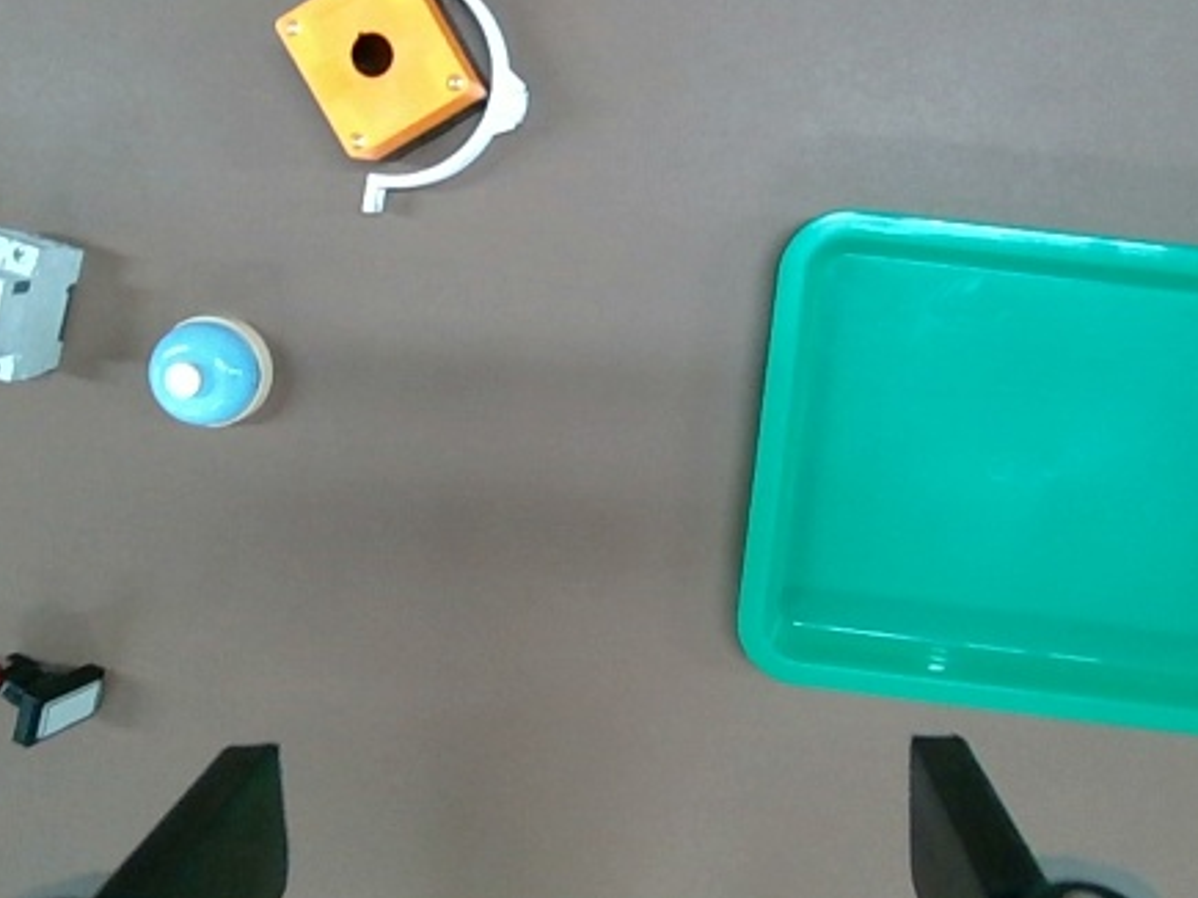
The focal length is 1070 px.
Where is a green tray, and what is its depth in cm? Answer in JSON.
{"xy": [1075, 475], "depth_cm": 58.9}
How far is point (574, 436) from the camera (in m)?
0.61
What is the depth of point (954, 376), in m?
0.59
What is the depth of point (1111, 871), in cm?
62.4
